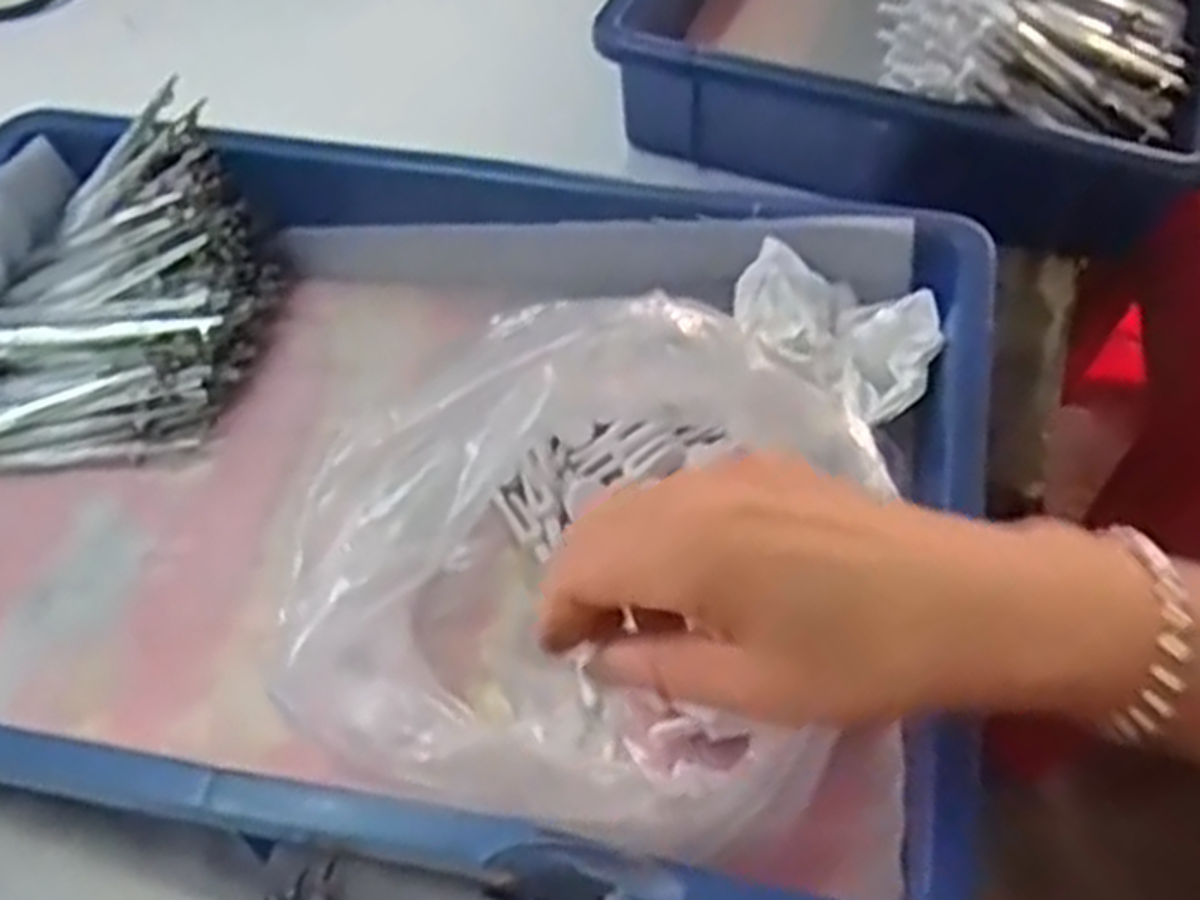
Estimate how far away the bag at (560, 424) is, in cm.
41.0
